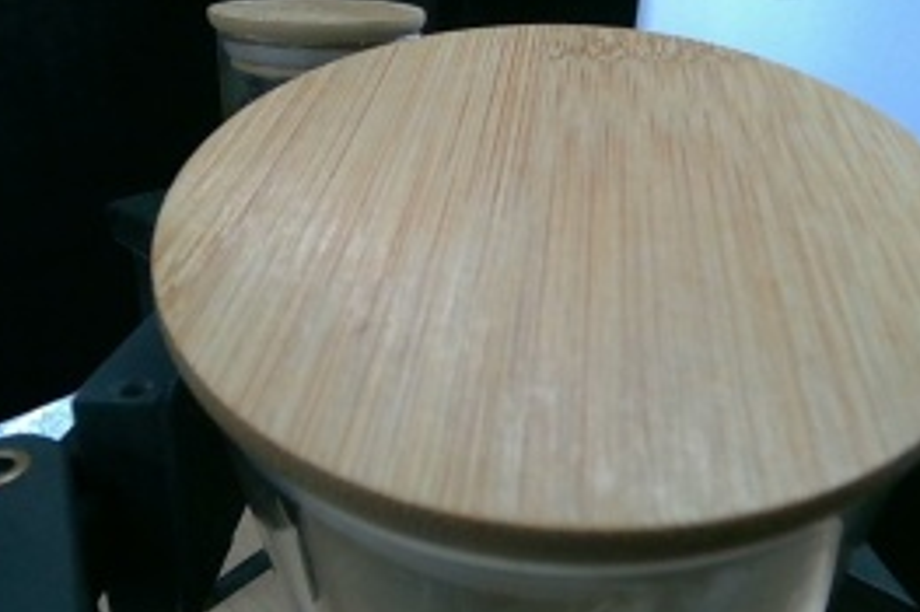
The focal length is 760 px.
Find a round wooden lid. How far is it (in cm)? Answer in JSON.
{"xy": [288, 22], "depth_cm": 21.6}
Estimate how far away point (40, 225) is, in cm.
115.6
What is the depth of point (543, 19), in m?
1.553
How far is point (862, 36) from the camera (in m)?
1.564
